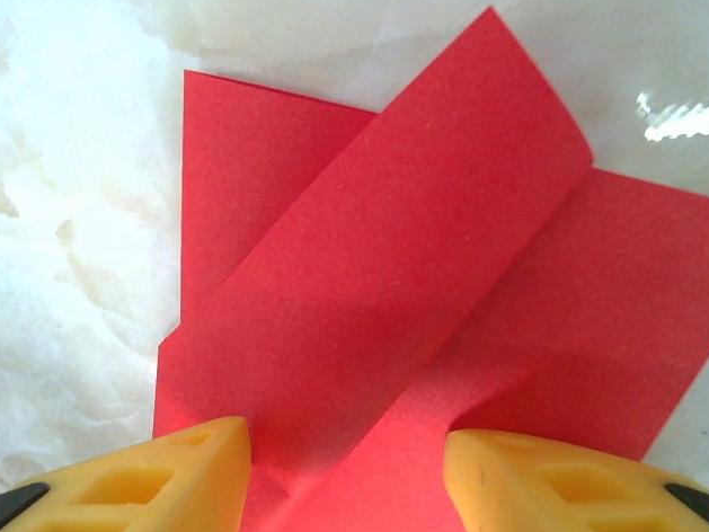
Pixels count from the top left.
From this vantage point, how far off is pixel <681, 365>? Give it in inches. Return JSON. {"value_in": 2.7}
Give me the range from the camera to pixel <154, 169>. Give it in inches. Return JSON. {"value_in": 3.5}
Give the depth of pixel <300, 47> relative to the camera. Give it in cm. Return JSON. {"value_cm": 7.1}
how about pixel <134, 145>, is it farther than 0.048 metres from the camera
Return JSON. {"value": true}
